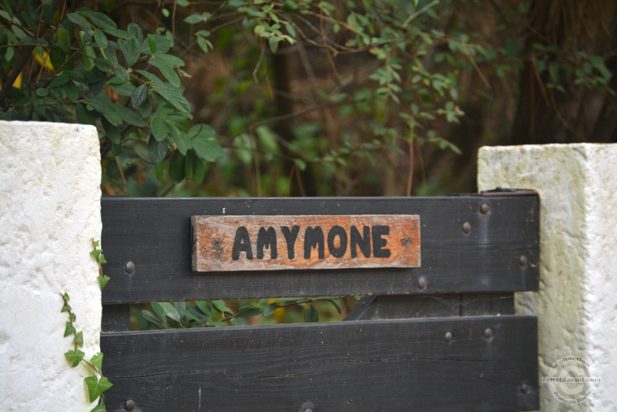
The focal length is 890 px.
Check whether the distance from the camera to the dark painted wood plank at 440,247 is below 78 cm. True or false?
False.
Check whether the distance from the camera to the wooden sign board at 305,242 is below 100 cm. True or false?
False.
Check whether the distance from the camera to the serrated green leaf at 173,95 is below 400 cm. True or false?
True.
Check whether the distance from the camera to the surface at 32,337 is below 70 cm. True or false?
False.
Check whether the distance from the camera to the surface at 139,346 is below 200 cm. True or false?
True.
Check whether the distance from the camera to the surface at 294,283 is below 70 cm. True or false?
False.
